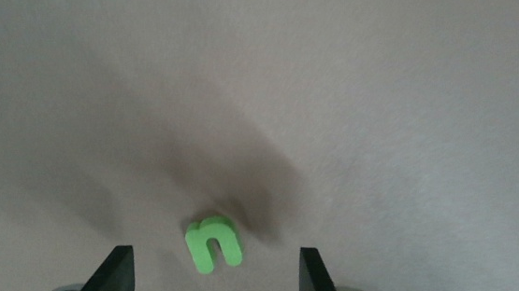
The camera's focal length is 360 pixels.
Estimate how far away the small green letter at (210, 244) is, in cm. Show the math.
Actual size: about 2.4 cm
Edges: (190, 251), (237, 237)
Size in the image = sqrt((237 - 190)^2 + (251 - 237)^2) = 49 px
Depth = focal length * actual size / size in the image = 360 * 2.4 / 49 = 17.6 cm
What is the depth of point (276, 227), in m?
0.175
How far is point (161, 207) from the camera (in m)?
0.174
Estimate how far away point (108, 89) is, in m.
0.163
